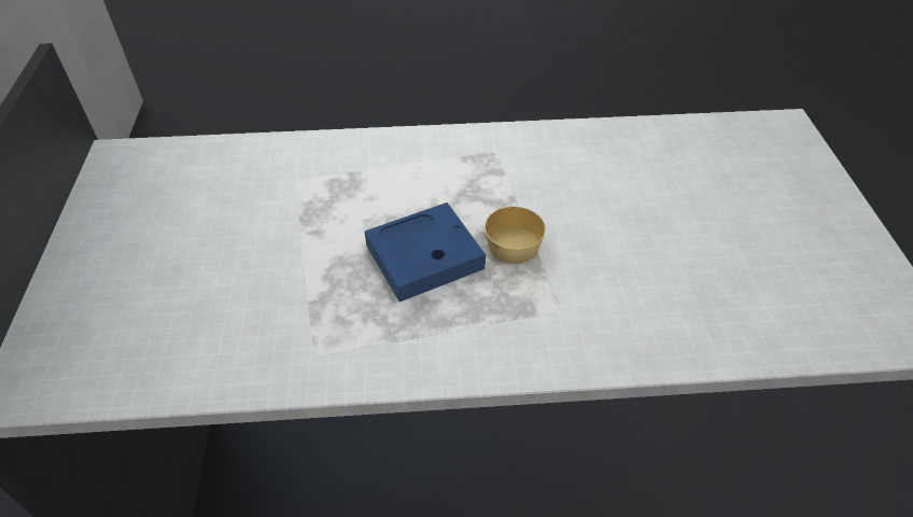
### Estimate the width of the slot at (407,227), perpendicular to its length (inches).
1.3 inches

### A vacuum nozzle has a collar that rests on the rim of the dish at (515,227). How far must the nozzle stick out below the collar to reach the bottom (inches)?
1.5 inches

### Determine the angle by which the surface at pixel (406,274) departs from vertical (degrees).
90°

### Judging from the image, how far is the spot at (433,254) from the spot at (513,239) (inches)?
5.5 inches

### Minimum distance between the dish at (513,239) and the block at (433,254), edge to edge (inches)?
0.7 inches

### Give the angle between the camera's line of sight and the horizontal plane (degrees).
48°

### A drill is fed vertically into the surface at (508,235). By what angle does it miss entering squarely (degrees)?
0°

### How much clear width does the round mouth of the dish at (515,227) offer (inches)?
3.6 inches

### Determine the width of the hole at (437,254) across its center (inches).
0.8 inches

